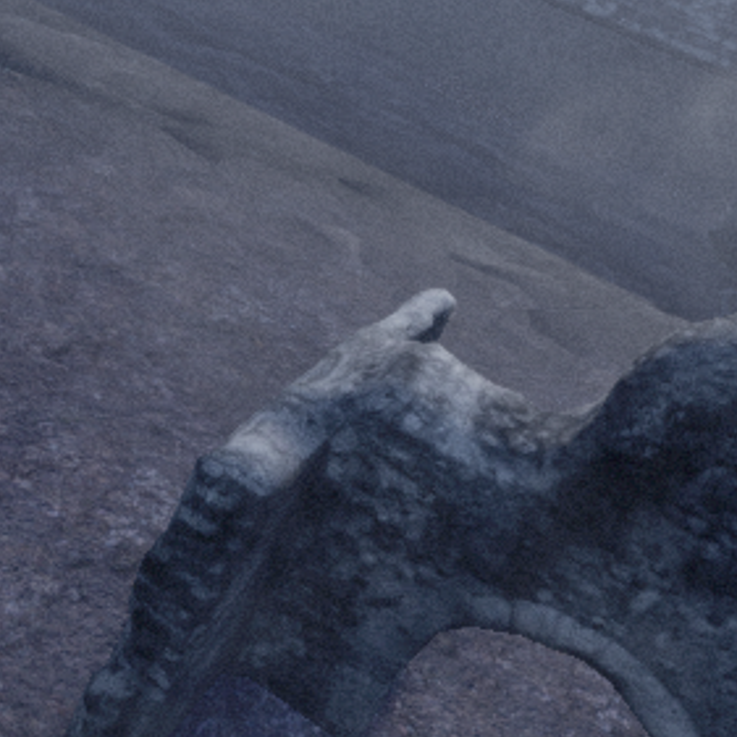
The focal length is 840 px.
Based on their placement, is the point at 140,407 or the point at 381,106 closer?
the point at 140,407

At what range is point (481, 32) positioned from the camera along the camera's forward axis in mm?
25555

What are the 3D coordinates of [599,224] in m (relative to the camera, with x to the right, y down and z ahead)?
(4.29, -2.72, 17.34)

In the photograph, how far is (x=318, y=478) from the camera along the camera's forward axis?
3.80 metres

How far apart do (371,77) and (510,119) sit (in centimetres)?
441

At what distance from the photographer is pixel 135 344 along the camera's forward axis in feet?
22.7

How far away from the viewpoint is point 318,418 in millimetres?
3756

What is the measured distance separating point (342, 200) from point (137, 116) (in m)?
3.19

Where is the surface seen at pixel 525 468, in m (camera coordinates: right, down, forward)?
(0.64, 0.44, 3.69)

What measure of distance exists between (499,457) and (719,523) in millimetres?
858

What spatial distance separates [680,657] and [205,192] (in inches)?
331

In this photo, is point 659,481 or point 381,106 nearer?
point 659,481

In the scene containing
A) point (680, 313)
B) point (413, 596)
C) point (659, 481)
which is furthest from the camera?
point (680, 313)

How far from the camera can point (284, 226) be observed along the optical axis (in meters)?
10.6

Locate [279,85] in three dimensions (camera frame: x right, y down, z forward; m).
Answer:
(-1.90, -5.59, 17.06)

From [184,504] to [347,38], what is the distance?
24332 millimetres

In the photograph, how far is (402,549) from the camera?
391cm

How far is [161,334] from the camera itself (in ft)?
23.8

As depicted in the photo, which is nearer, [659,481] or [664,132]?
[659,481]

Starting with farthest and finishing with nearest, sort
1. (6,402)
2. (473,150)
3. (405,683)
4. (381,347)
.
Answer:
(473,150), (6,402), (405,683), (381,347)

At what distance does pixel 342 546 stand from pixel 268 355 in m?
3.94

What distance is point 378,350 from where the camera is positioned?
4.34 metres

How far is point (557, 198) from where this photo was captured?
17895mm
